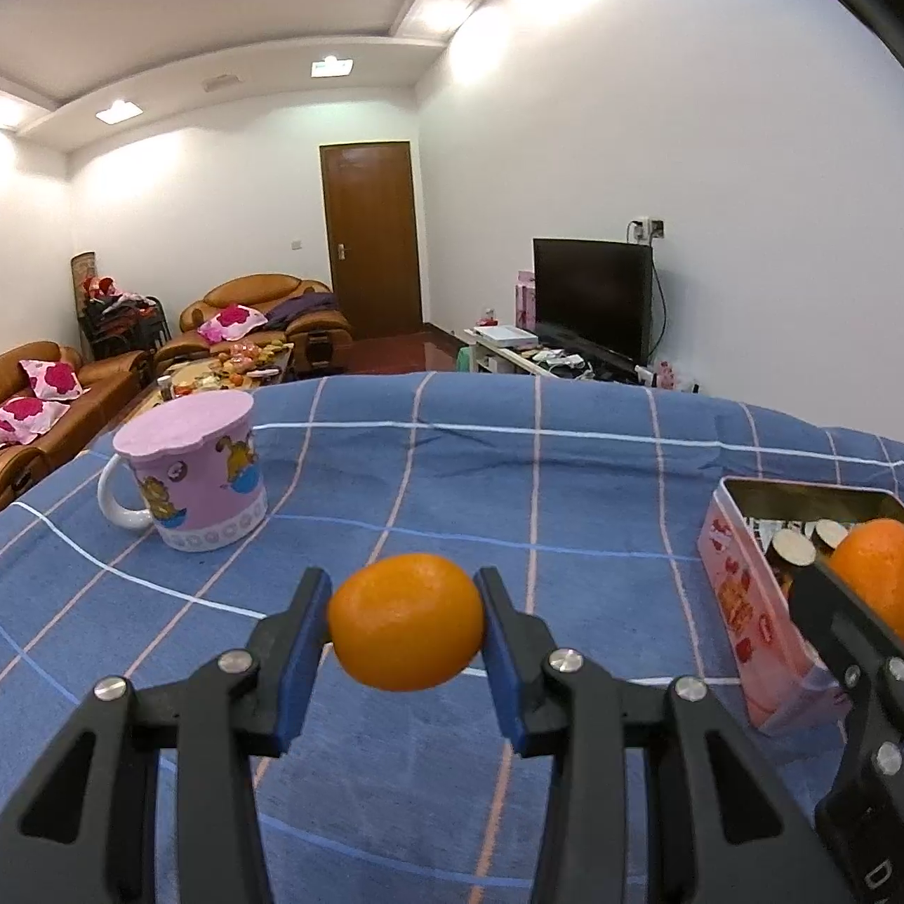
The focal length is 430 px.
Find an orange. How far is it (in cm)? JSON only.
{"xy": [406, 617], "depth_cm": 9.3}
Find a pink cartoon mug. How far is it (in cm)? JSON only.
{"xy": [188, 452], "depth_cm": 23.0}
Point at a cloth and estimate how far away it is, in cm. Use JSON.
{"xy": [290, 309], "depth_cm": 326.2}
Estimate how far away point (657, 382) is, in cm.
124.3
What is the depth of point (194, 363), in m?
2.222
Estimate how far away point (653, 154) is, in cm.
107.0
